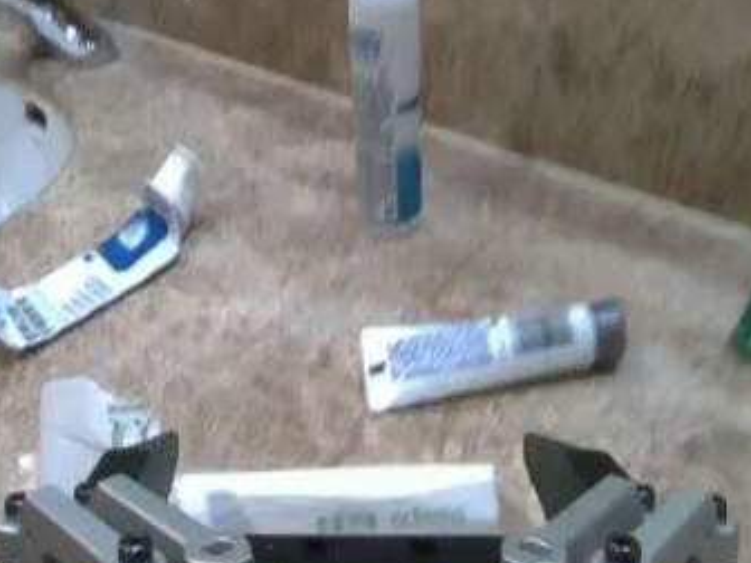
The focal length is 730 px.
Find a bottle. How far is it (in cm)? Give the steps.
Pixel: (385, 30)
Opposite edges: (352, 64), (419, 63)
Size in pixels = sqrt((419 - 352)**2 + (64 - 63)**2) = 67 px
Actual size ~ 3.6 cm
Distance from the camera = focal length * actual size / size in pixels = 730 * 3.6 / 67 = 39.2 cm
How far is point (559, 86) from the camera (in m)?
0.452
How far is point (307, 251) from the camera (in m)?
0.424
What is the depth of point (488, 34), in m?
0.476
